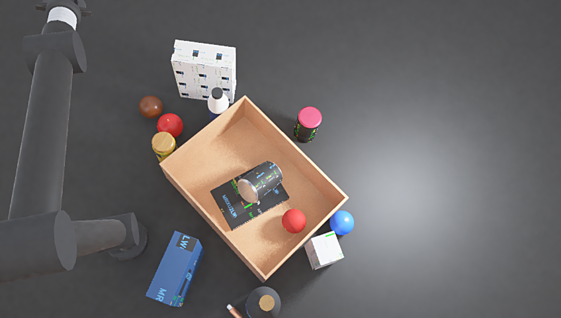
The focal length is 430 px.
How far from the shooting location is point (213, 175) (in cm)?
124.5

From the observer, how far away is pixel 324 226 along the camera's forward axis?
1227 mm

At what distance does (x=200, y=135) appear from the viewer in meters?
1.168

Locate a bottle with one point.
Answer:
[217,103]

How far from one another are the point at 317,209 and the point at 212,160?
1.095 feet

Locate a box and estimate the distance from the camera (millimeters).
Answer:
(323, 250), 1080 millimeters

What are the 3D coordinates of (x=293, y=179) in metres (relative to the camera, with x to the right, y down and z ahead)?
(0.038, 0.059, 1.263)

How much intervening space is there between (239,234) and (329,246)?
0.847 feet

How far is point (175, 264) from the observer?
37.83 inches

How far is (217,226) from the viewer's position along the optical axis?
108.0cm

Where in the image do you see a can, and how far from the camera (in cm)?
(259,181), 113.4 cm

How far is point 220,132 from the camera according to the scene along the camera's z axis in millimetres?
1267

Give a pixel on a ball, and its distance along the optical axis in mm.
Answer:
(150, 106), 1234 mm

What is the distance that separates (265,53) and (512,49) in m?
0.854

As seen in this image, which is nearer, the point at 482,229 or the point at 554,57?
the point at 482,229

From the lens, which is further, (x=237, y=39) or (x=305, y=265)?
(x=237, y=39)

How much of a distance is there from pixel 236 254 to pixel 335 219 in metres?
0.283

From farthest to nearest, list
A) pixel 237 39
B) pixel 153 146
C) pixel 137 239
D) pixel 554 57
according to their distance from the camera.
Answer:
1. pixel 554 57
2. pixel 237 39
3. pixel 153 146
4. pixel 137 239

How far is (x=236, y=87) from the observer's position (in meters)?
1.350

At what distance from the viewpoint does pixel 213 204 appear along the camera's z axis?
3.991ft

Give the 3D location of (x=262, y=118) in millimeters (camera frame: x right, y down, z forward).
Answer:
(-51, -112, 1215)
